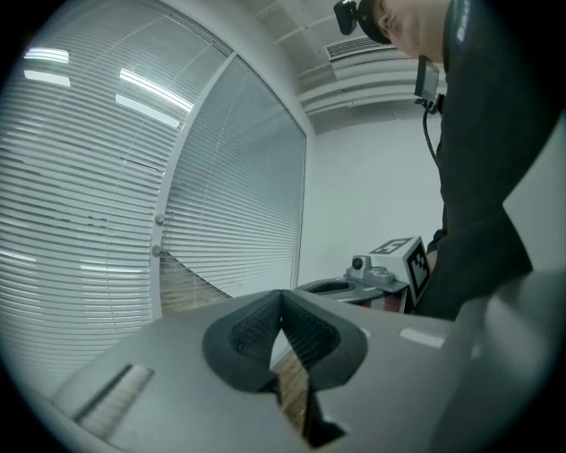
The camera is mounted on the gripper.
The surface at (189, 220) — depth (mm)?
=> 436
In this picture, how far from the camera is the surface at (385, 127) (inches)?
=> 42.9
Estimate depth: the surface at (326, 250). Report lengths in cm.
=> 113.7
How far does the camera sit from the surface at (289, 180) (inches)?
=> 39.3
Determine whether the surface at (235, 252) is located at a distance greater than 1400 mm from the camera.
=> No
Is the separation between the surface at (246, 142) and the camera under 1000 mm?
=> Yes
